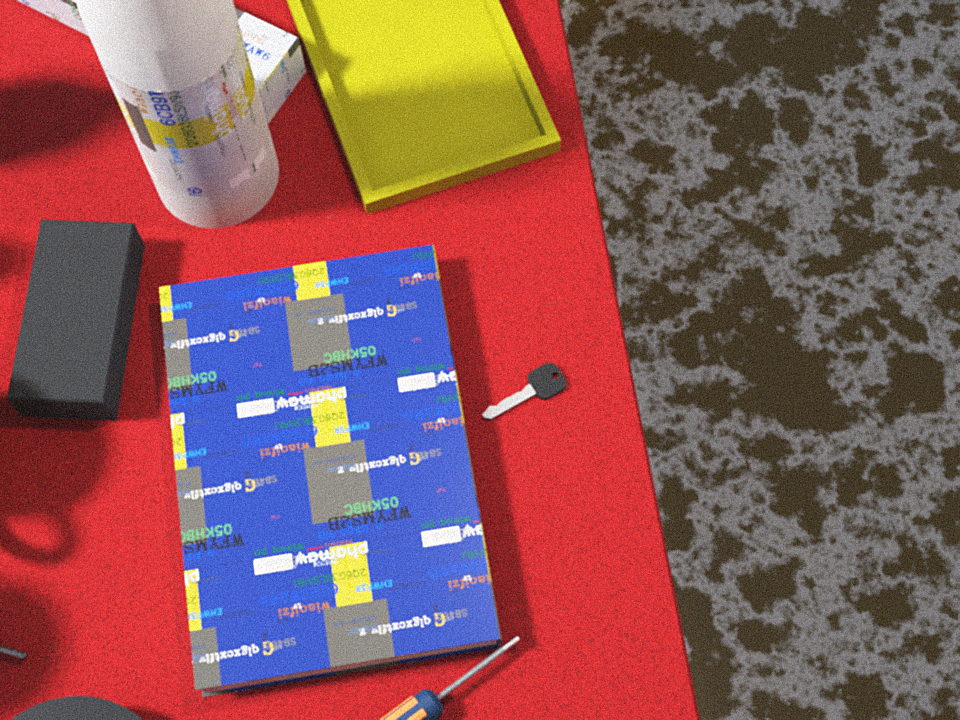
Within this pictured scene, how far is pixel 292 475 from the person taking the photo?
844 mm

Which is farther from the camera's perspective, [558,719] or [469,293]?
[469,293]

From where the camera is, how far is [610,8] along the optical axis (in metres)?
2.033

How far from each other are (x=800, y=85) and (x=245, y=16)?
3.885 feet

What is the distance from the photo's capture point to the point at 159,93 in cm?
79.4

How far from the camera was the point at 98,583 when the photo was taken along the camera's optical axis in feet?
2.769

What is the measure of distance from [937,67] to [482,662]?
1.422 meters

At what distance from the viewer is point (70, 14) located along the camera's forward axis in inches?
38.34

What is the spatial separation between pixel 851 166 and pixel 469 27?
1.062 m

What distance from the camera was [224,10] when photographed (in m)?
0.776

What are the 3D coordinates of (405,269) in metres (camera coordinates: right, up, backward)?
(-0.044, 0.053, -0.893)

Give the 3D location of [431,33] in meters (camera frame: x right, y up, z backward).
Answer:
(-0.031, 0.210, -0.979)

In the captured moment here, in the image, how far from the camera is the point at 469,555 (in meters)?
0.824

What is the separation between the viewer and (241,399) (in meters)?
0.863

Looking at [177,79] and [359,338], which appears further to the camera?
[359,338]

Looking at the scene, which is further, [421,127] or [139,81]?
[421,127]

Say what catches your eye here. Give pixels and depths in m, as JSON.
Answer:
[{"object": "book", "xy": [323, 473], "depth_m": 0.844}]

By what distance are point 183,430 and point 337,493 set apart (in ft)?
0.315
